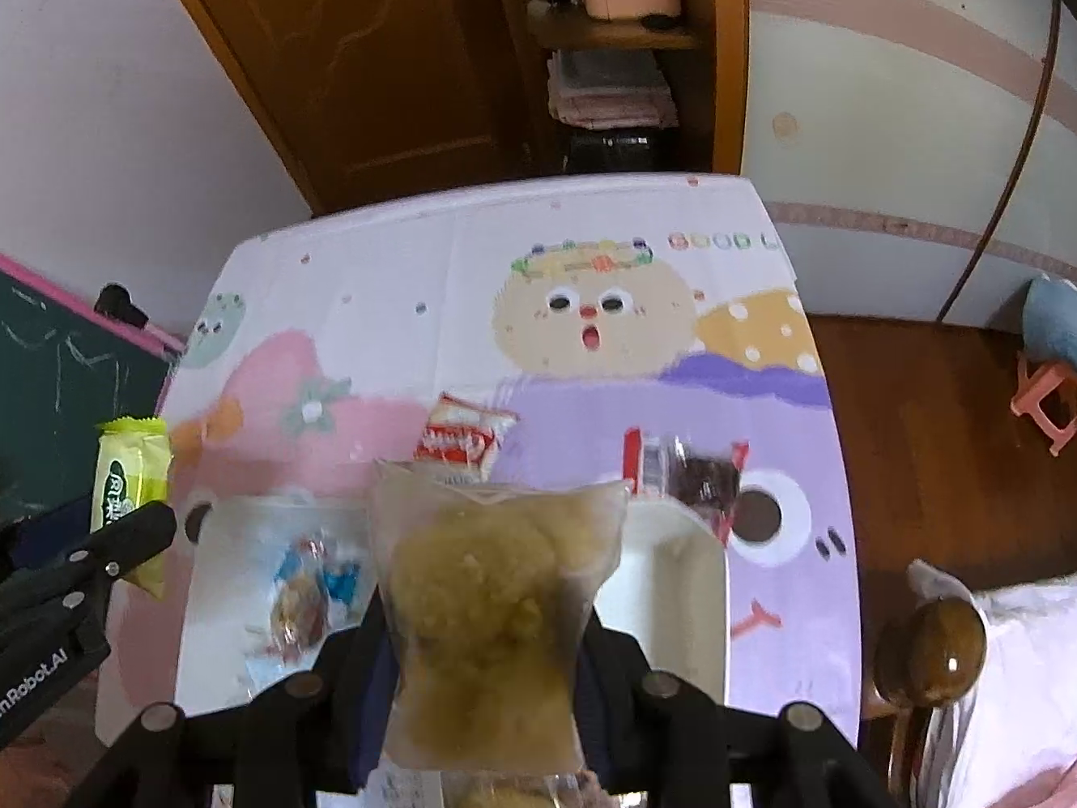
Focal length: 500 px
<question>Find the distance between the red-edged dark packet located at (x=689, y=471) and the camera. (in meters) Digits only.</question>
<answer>0.314</answer>
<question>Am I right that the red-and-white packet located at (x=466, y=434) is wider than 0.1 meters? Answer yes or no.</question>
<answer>No.</answer>
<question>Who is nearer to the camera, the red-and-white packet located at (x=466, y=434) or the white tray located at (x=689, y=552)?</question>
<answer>white tray</answer>
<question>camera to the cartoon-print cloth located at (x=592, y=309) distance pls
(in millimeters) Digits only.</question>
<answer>393</answer>
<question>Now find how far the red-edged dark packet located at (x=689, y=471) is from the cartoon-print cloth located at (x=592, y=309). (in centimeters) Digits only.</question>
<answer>16.2</answer>
